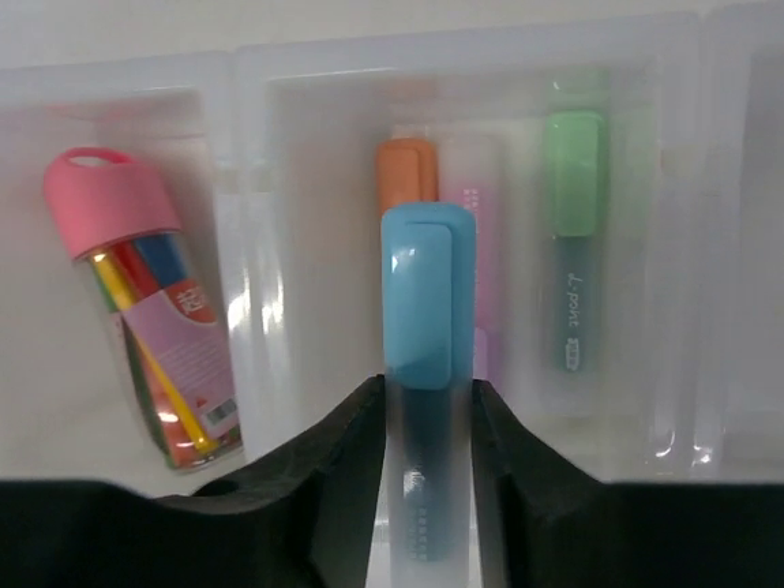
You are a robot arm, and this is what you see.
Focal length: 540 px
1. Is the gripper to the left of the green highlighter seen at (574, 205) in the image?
Yes.
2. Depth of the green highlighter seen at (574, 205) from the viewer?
In this image, the depth of the green highlighter seen at (574, 205) is roughly 0.200 meters.
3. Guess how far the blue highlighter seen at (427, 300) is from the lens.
The blue highlighter seen at (427, 300) has a depth from the camera of 0.131 meters.
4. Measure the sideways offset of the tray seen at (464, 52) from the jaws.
Lining my fingers up with the tray seen at (464, 52) takes a sideways move of 0.010 meters right.
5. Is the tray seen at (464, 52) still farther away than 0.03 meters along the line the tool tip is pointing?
Yes.
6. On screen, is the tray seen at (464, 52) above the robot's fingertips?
Yes.
